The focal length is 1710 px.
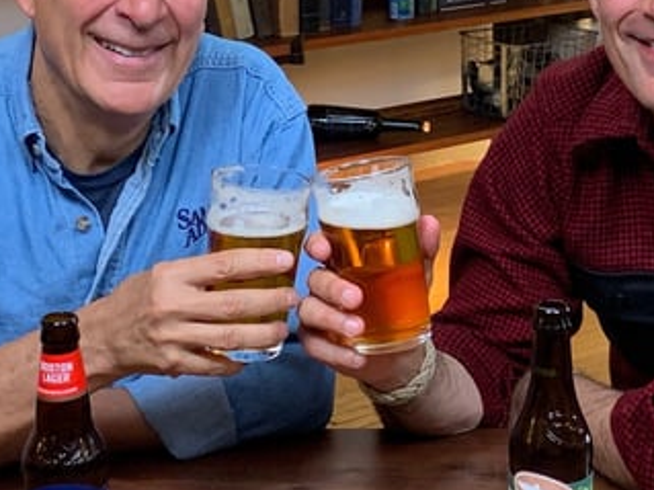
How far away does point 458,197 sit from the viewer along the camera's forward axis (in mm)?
5388

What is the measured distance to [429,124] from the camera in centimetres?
509

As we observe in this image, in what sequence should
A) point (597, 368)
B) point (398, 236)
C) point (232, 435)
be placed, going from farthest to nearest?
point (597, 368) > point (232, 435) > point (398, 236)

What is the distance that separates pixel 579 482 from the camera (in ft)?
4.16

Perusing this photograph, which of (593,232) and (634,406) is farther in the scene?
(593,232)

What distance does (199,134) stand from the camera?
73.6 inches

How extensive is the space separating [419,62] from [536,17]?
0.46m

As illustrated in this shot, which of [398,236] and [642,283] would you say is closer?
[398,236]

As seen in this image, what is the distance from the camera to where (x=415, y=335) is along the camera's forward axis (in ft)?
4.76

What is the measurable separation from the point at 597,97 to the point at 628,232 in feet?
0.51

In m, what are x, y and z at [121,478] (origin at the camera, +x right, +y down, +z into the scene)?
(-0.18, 0.21, 1.57)

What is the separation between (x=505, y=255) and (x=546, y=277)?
55 millimetres

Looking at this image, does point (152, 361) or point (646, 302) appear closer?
point (152, 361)

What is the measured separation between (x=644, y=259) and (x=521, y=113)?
0.75 ft

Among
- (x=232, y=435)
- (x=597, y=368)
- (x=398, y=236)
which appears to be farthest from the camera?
(x=597, y=368)

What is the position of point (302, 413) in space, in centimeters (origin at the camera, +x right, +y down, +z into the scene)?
(-2, 16, 167)

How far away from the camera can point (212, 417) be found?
5.31 feet

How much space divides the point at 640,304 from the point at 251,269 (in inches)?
26.1

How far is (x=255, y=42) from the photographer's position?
4.75m

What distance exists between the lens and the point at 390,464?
158 cm

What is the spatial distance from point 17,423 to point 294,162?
52 centimetres

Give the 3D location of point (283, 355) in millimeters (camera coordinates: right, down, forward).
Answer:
(-41, 107, 1666)

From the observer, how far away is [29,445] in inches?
51.0
